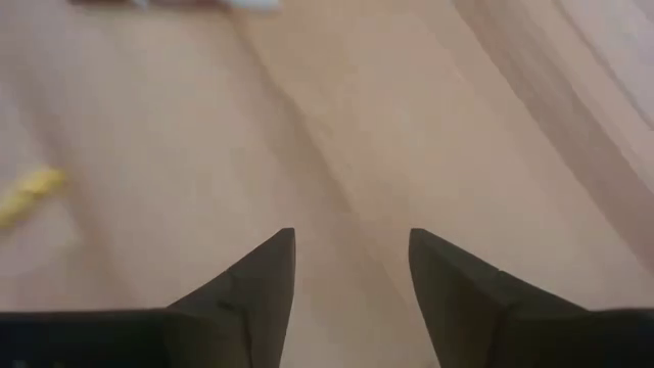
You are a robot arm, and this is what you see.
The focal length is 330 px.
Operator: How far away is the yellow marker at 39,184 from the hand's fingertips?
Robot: approximately 0.192 metres
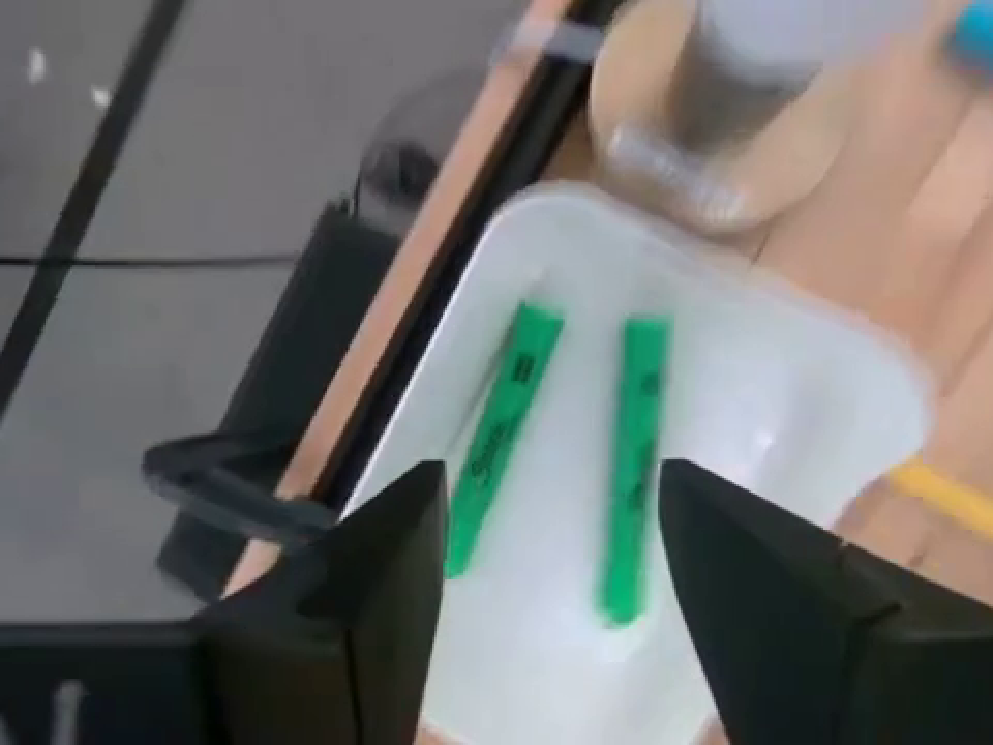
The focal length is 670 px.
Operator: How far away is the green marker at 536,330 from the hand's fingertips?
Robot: approximately 0.153 metres
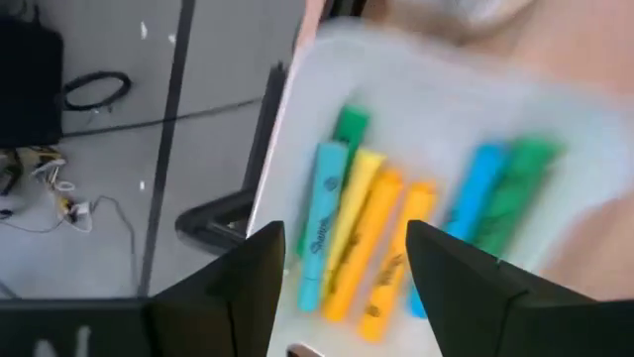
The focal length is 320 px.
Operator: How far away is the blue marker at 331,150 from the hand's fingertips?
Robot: approximately 0.087 metres
